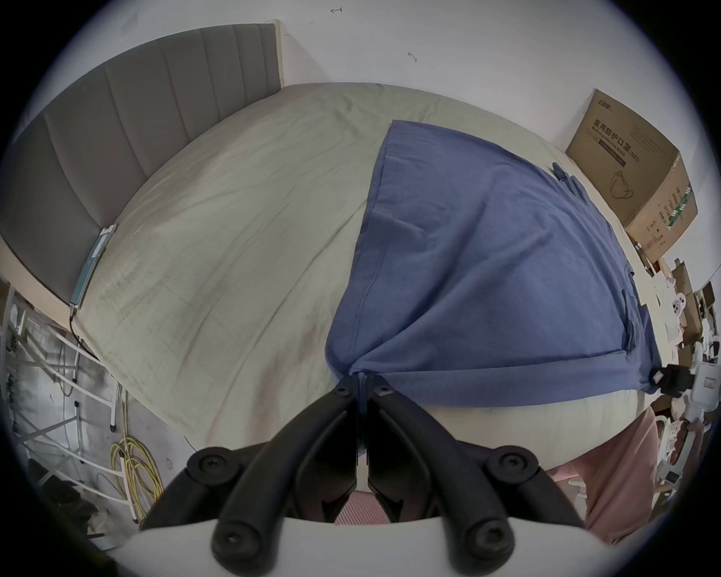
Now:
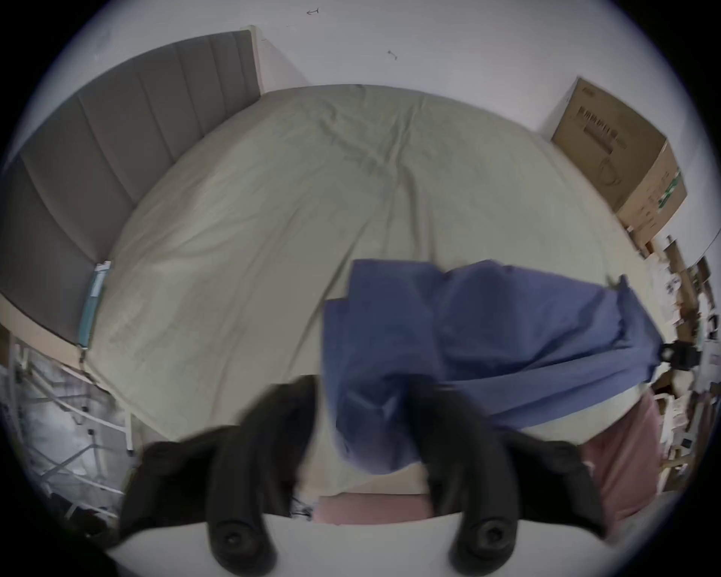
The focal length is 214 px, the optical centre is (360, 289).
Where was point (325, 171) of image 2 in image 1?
[332, 151]
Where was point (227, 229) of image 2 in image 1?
[229, 197]
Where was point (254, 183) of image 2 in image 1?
[262, 159]
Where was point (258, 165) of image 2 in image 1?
[269, 144]
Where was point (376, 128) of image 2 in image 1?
[390, 120]
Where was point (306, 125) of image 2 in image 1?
[321, 114]
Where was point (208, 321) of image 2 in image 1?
[195, 278]
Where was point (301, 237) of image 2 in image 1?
[299, 205]
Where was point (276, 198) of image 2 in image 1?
[281, 172]
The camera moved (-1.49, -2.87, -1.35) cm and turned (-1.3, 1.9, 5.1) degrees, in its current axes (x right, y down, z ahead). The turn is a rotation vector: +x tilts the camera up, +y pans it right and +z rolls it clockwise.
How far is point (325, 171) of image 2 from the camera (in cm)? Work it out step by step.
Match in image 1: (332, 151)
Lens distortion: too large to triangulate
Depth by eye ≈ 26.1 cm
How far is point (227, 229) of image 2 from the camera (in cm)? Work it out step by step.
Match in image 1: (229, 197)
Lens distortion: too large to triangulate
Depth by eye ≈ 21.1 cm
